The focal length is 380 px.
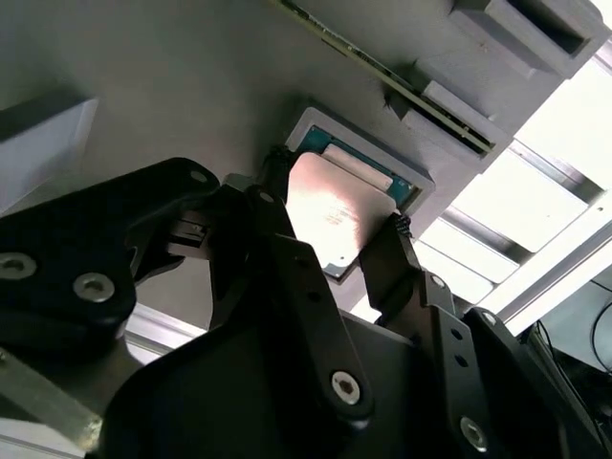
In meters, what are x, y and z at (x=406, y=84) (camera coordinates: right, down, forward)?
(0.033, -0.046, 0.121)

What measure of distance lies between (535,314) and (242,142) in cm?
17.8

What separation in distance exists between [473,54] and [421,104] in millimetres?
36

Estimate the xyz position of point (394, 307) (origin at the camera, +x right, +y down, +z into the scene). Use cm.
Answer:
(2.9, 2.5, 12.1)

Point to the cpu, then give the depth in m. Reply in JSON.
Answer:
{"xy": [335, 215], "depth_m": 0.144}

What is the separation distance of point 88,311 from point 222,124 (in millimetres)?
99

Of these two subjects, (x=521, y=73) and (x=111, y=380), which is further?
(x=521, y=73)

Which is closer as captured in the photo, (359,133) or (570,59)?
(570,59)

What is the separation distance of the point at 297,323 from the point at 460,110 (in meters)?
0.09

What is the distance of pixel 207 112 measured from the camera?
0.14 meters

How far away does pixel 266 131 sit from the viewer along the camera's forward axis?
14.5 cm

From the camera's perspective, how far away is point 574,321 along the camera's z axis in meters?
1.18

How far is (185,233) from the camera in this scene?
0.10m

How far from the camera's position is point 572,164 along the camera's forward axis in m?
0.16

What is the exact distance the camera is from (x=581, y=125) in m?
0.15

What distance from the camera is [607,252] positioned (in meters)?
0.18

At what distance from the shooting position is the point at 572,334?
1209 millimetres

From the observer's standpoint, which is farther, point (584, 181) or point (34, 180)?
point (584, 181)
